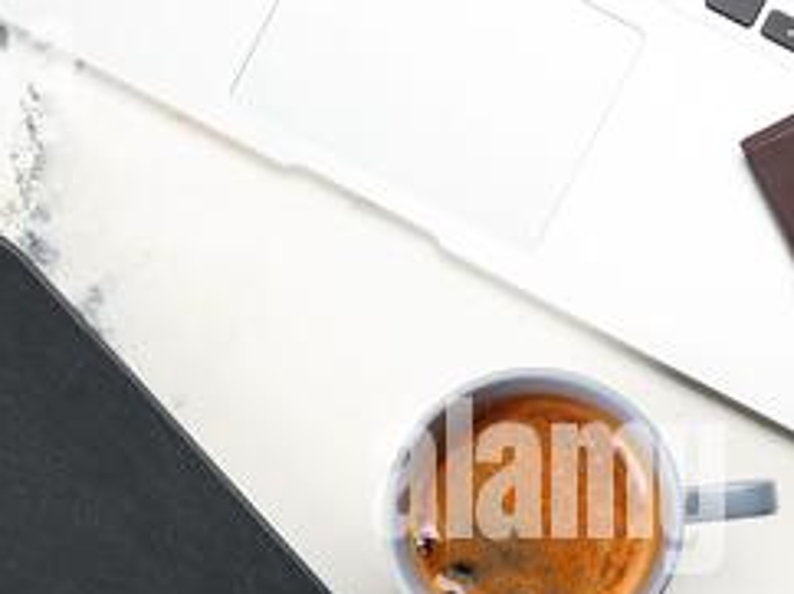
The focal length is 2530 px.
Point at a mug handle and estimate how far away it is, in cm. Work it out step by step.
Position in the image: (730, 503)
Edge pixels: (687, 507), (775, 497)
Span in the image = sqrt((775 - 687)^2 + (507 - 497)^2) = 89 px
True span: about 2.6 cm
Distance from the camera = focal length * true span / span in the image = 2530 * 2.6 / 89 = 73.9 cm
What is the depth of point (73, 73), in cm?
81.2
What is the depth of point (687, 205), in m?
0.81
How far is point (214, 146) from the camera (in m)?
0.81
